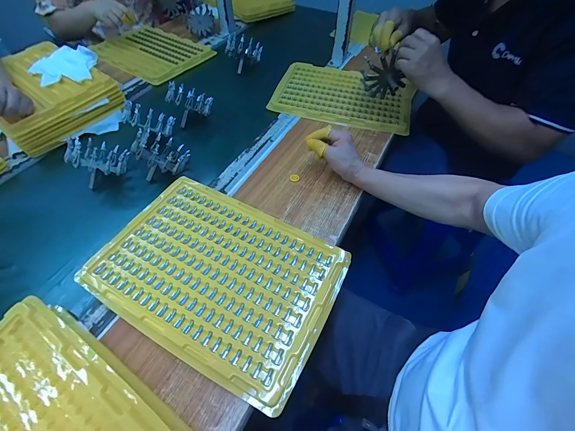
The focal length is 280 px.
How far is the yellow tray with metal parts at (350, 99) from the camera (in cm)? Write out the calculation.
Edges: (276, 85), (411, 109)
Actual span ~ 38.0 cm
Span in the image = sqrt((411 - 276)**2 + (109 - 85)**2) = 137 px
Distance from the camera = focal length * actual span / span in the image = 280 * 38.0 / 137 = 77.7 cm
